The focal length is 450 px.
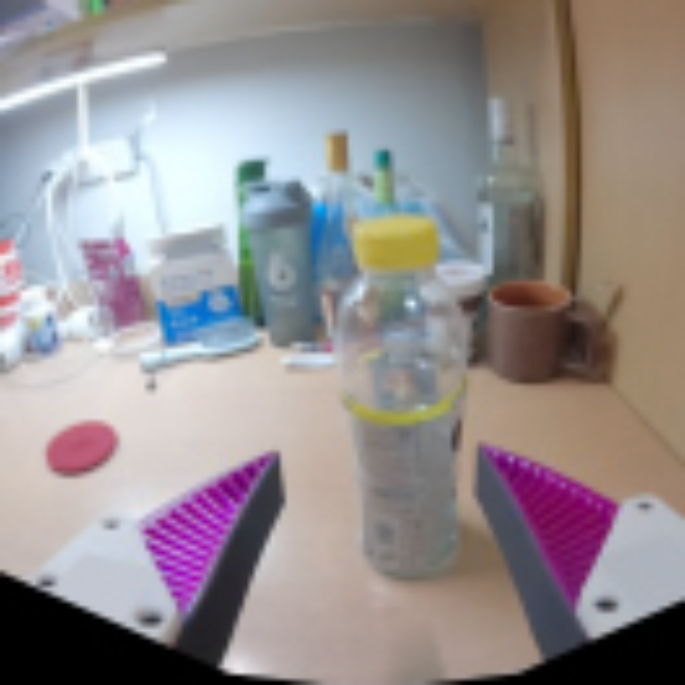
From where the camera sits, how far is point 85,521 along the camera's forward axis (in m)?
0.331

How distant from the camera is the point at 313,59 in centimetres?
70.3

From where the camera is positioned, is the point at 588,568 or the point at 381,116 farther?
the point at 381,116

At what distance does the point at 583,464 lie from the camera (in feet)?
1.163

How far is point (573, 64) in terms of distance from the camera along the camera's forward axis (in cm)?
40.0

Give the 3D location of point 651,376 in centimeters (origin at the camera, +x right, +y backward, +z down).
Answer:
(30.1, -37.2, 4.4)

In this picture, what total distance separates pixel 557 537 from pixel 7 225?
44.83 inches

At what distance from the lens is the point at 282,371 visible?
576 mm

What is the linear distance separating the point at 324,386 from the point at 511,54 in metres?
0.531

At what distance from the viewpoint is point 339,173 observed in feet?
1.761

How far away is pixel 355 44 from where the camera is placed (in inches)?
27.18

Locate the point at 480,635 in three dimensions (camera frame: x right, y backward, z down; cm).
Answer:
(7.9, -22.8, 18.7)

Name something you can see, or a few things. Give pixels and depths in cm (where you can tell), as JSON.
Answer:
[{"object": "red lid", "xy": [80, 448], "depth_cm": 42.1}, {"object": "clear plastic water bottle", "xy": [407, 386]}, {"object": "wooden desk", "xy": [28, 557]}, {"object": "brown cup", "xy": [531, 329], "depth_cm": 45.9}]

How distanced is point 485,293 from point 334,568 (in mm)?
374

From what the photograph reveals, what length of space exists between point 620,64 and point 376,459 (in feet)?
1.382

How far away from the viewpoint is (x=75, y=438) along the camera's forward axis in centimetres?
43.9

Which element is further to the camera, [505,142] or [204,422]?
[505,142]

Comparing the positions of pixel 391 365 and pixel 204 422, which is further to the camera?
pixel 204 422
